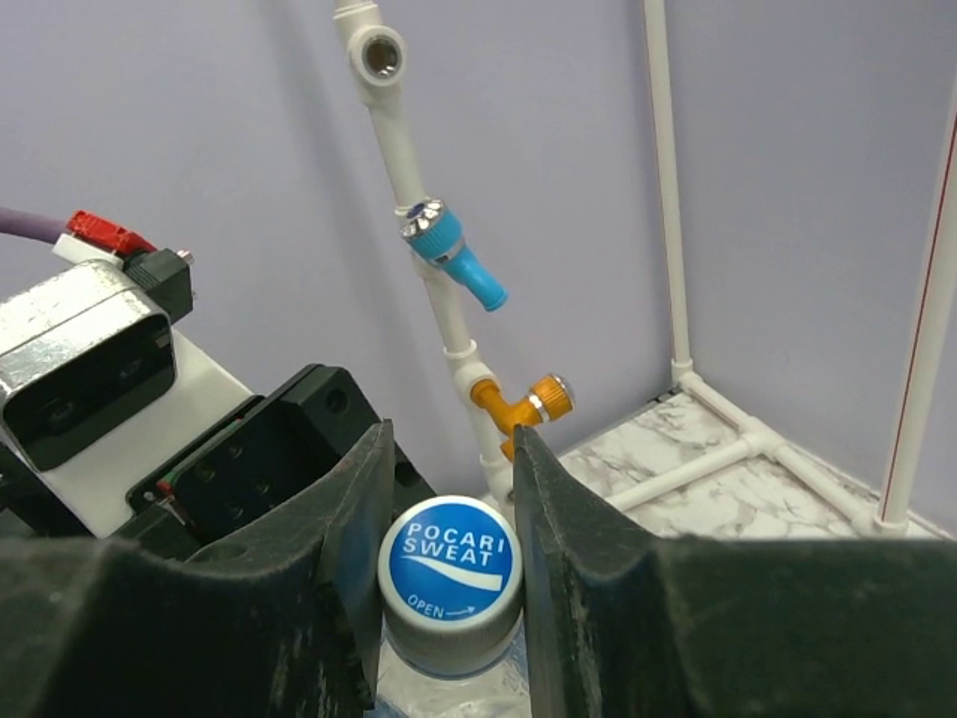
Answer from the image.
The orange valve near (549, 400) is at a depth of 511 millimetres.
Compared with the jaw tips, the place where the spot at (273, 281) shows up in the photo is higher.
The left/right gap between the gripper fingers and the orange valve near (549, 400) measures 65 millimetres to the right.
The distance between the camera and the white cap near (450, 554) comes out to 118 millimetres.
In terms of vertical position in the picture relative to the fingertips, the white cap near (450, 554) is further down.
